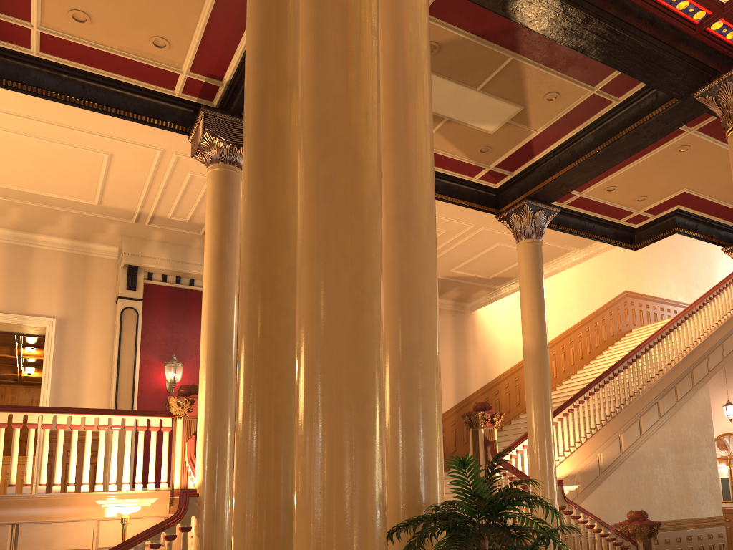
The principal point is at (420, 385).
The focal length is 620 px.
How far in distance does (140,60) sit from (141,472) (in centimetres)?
418

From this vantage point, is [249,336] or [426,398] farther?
[426,398]

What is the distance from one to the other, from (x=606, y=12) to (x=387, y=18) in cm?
252

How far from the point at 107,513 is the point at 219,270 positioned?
2.80 meters

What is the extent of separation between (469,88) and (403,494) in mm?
5024

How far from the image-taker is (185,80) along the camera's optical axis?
6.35 m

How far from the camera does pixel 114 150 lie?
7.75 metres

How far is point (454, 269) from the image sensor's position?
12220 millimetres

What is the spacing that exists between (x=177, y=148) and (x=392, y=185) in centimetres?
530

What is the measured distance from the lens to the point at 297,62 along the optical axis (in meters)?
3.38

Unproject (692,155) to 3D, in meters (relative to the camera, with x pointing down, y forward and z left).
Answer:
(-3.03, 8.17, -3.59)

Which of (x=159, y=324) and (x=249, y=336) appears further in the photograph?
(x=159, y=324)

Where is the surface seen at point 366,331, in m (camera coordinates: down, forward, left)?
(-0.21, 2.37, 0.19)

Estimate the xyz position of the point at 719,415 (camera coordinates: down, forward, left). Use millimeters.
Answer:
(840, 17568, -8601)

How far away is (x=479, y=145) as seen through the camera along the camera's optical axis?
7.74 m

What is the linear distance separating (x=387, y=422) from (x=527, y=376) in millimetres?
5223

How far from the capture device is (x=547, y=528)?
9.83ft

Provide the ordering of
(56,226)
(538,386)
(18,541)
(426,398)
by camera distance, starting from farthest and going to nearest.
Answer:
(56,226)
(538,386)
(18,541)
(426,398)

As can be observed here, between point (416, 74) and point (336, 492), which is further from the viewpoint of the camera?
point (416, 74)

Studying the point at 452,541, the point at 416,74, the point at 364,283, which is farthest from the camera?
the point at 416,74

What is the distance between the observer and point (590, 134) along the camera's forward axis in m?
7.48

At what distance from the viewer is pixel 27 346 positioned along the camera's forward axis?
10.9 meters

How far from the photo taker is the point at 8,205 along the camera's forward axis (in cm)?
904
